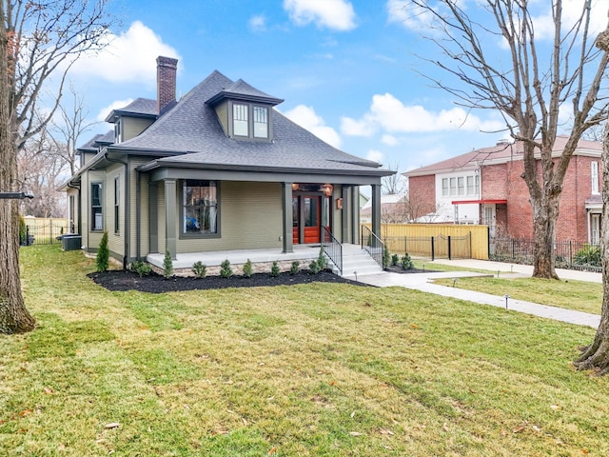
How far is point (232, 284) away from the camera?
10.7 m

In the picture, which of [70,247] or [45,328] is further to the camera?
[70,247]

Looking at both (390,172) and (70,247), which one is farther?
(70,247)

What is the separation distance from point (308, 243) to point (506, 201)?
14821mm

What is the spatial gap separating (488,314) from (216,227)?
8.78m

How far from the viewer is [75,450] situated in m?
3.14

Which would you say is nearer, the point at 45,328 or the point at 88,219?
the point at 45,328

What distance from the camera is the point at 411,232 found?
22.5 meters

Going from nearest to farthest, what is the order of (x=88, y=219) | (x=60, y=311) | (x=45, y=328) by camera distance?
(x=45, y=328), (x=60, y=311), (x=88, y=219)

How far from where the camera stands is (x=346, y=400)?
4.05 m

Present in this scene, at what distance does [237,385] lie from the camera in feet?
14.4

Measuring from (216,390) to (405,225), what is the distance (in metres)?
19.6

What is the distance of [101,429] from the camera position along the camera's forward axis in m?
3.44

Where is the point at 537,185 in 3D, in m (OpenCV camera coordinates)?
(7.57, -1.41, 13.67)

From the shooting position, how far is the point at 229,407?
12.7 ft

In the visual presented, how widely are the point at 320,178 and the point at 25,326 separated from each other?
9.12m

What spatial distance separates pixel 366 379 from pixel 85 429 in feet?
8.97

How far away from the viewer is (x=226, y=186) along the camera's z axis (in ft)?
45.2

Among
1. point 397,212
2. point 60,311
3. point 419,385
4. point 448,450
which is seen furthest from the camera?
point 397,212

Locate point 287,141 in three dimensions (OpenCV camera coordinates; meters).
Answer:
(-0.62, -3.25, 15.71)

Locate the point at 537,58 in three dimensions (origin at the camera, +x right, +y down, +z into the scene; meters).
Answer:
(7.52, -5.49, 13.58)

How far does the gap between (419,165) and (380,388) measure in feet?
159

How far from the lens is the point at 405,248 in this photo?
21703 mm
